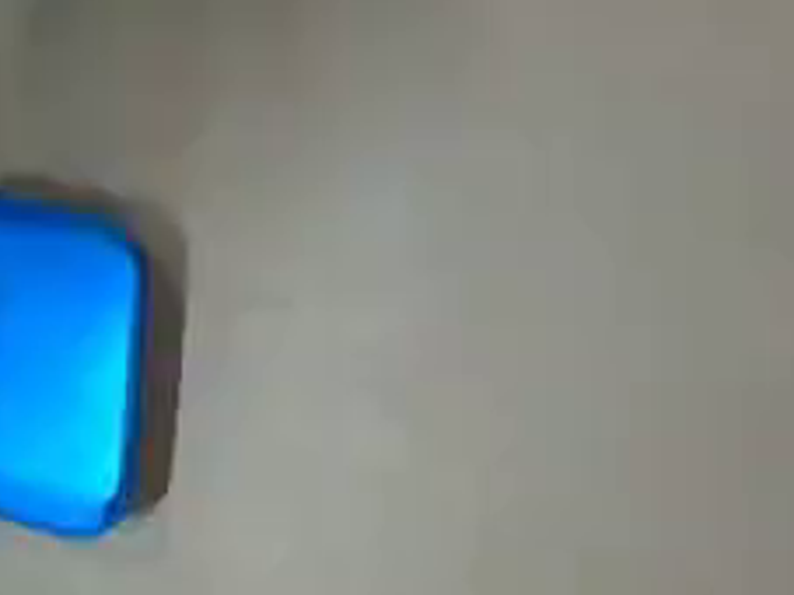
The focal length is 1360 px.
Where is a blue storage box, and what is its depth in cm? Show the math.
Pixel: (33, 285)
Edges: (24, 524), (39, 199)
Span in the image = √((39 − 24)² + (524 − 199)²) = 325 px
Physical span ≈ 10.9 cm
Distance from the camera = focal length × physical span / span in the image = 1360 × 10.9 / 325 = 45.6 cm
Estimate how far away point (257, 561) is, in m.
0.439
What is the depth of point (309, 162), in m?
0.417
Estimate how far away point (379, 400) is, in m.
0.417
